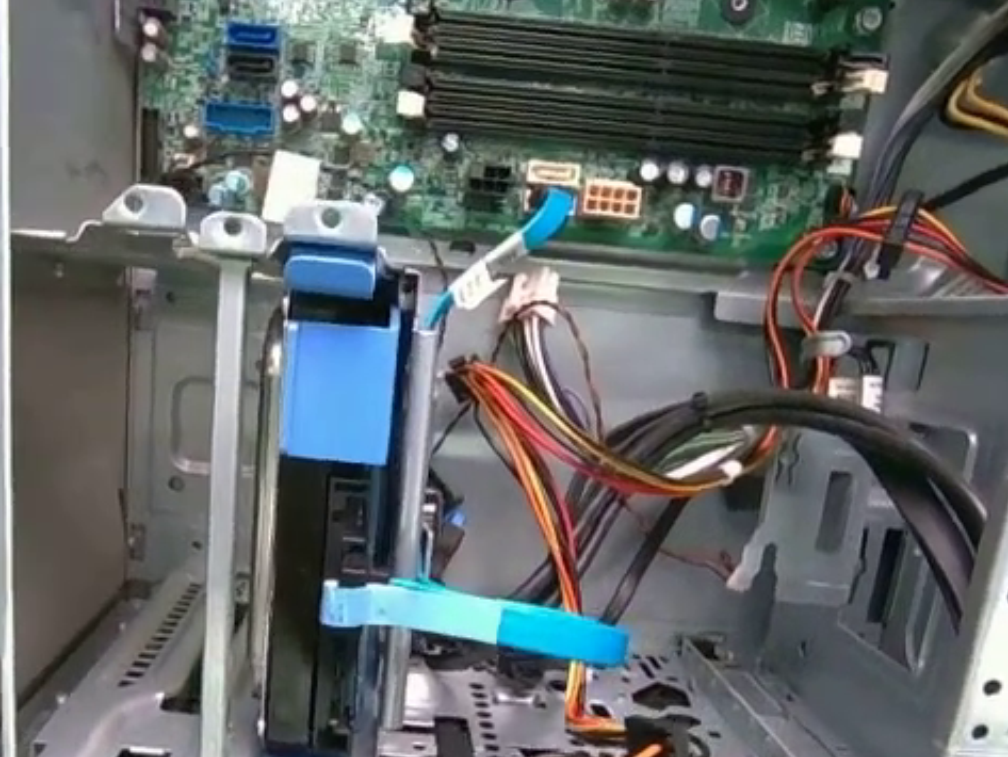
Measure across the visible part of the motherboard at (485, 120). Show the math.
True size ≈ 23.2 cm
Edge pixels: (141, 120), (862, 120)
Apparent size = 862 - 141 = 721 px
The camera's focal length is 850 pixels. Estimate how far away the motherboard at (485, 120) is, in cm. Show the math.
Distance from the camera = focal length * true size / apparent size = 850 * 23.2 / 721 = 27.4 cm
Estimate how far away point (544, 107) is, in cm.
27.8
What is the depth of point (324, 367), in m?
0.161
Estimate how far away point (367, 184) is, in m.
0.285
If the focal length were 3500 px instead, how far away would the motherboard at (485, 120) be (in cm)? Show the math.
Distance from the camera = focal length * true size / apparent size = 3500 * 23.2 / 721 = 112.6 cm
